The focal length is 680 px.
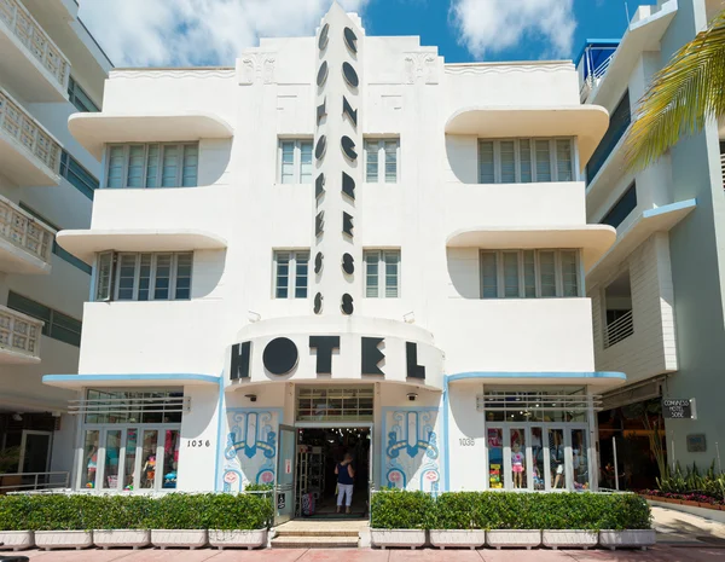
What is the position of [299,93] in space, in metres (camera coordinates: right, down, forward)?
(-1.88, -5.55, 20.28)

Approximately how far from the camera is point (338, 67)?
19.1 metres

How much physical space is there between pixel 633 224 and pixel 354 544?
14785 mm

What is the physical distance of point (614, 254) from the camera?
86.9 feet

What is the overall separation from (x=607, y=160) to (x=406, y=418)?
52.2 ft

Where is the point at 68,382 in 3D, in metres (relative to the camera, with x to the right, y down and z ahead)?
(-7.84, 2.70, 18.23)

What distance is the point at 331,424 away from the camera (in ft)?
59.2

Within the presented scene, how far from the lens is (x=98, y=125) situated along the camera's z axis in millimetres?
19797

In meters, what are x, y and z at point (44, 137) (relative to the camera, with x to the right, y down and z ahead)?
(-10.94, -4.94, 23.52)

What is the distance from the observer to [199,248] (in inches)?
771

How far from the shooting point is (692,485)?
20578mm

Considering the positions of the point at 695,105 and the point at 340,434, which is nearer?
the point at 695,105

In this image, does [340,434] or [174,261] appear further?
[340,434]

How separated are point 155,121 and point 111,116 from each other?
120 centimetres

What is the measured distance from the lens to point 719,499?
18906 millimetres

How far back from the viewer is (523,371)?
18.0 metres

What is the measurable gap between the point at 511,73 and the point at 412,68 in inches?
117

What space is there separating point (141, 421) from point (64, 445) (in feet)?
33.4

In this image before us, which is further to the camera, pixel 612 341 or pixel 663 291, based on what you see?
pixel 612 341

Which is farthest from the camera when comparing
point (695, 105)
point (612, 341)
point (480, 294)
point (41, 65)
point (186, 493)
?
point (612, 341)

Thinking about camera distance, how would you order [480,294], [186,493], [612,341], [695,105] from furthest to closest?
[612,341]
[480,294]
[186,493]
[695,105]

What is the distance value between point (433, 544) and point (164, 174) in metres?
12.9

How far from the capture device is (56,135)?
26922 mm
